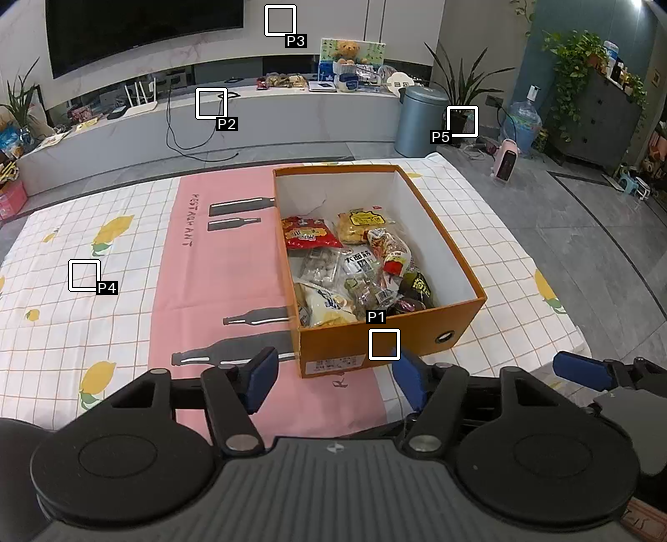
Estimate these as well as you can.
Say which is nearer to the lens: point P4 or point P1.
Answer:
Point P1.
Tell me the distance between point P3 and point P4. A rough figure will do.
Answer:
1.6 metres.
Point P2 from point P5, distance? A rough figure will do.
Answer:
1.5 metres.
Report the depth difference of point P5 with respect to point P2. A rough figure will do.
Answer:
0.4 metres.
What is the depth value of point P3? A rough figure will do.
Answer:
1.2 metres.
